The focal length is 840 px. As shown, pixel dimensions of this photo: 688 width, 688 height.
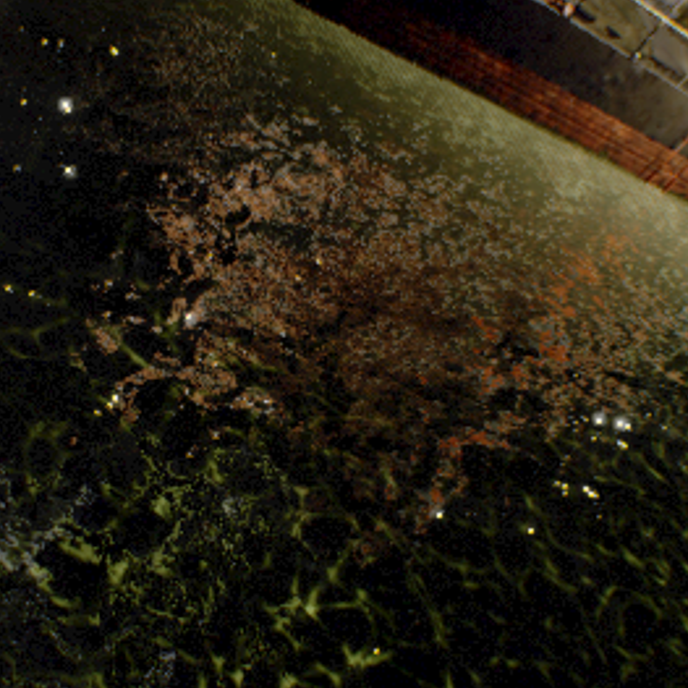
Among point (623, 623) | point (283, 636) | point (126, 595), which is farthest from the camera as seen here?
point (623, 623)

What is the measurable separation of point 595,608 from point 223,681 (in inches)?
249

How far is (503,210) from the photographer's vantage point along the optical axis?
12.6 m

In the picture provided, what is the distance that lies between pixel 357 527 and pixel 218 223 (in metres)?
4.27

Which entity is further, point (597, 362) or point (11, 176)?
point (597, 362)

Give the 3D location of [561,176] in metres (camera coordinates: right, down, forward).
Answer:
(2.95, -2.33, 12.48)

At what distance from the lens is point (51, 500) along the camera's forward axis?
763 centimetres

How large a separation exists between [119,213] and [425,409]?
527 cm

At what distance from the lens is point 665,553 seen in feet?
47.0

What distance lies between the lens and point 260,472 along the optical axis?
9.67 m

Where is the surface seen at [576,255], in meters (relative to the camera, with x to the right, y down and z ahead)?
(3.44, -1.32, 13.51)

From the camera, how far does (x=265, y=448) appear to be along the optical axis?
9902 mm

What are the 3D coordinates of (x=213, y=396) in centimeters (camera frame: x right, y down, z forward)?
(-160, 64, 984)

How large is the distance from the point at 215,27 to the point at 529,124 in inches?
172

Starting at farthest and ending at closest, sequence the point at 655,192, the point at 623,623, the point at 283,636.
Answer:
the point at 655,192 → the point at 623,623 → the point at 283,636

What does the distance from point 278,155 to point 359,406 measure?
351 cm

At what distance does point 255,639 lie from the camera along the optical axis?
7.91 m

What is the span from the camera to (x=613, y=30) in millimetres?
12193

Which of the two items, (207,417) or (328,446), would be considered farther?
(328,446)

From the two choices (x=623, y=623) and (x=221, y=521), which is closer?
(x=221, y=521)

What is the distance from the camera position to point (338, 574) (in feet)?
29.8

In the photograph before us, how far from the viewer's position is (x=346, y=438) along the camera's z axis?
36.3 ft

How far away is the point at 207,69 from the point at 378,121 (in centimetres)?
228
